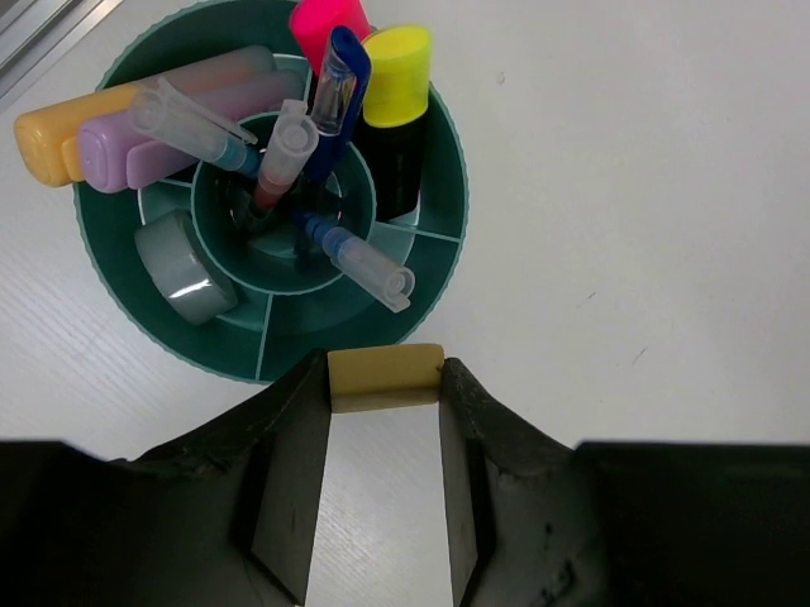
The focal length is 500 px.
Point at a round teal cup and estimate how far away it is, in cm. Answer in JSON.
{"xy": [294, 310], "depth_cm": 26.5}
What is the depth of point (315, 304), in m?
0.269
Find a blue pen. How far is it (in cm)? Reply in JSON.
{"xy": [347, 63], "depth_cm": 12.5}
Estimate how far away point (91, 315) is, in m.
0.272
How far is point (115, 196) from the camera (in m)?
0.197
